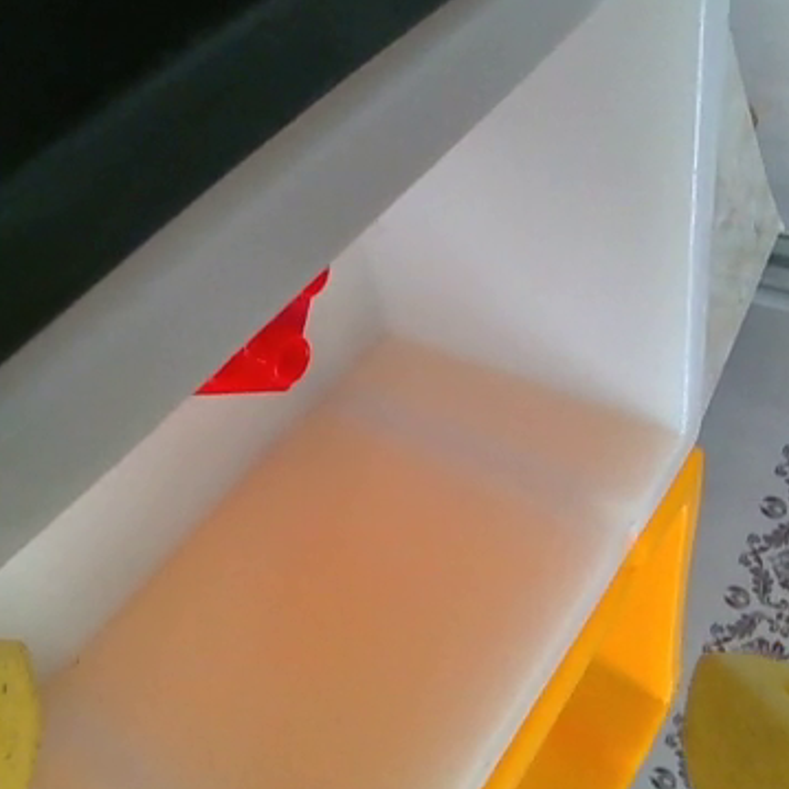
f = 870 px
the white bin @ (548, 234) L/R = right
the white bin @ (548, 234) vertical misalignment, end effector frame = up: 0.9 inches
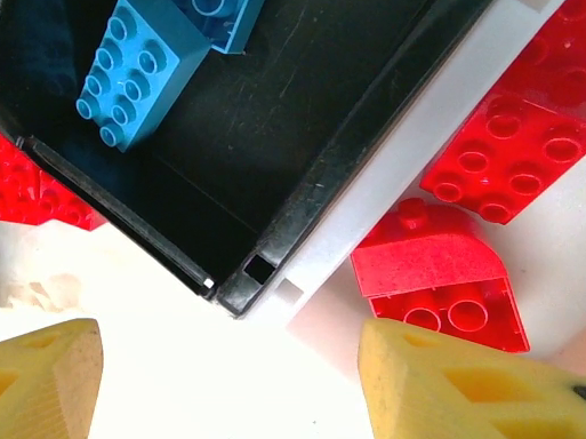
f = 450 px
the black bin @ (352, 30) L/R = right
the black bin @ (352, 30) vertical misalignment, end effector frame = up: 1.8 inches
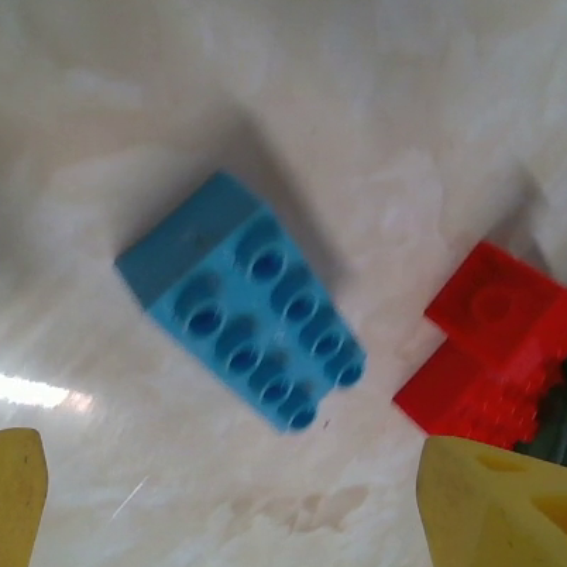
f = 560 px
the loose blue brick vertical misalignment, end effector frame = up: 0.6 inches
